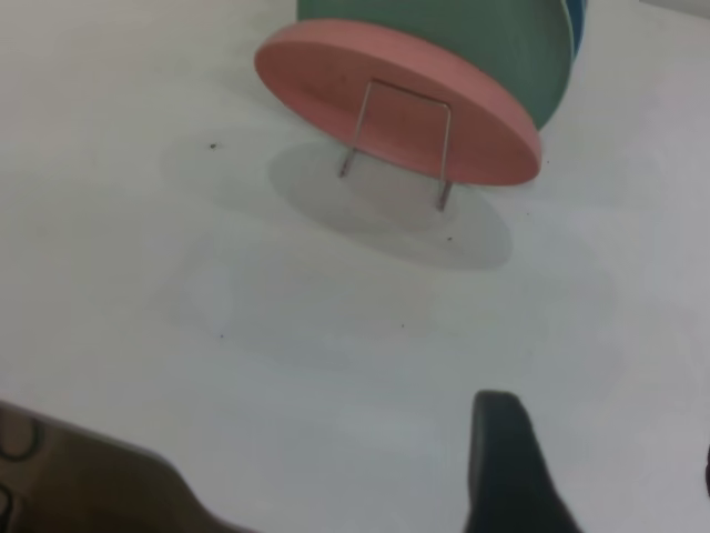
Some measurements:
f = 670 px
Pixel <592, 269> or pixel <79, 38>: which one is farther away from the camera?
Pixel <79, 38>
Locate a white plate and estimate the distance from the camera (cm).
White plate not visible
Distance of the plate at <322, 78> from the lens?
47.5 cm
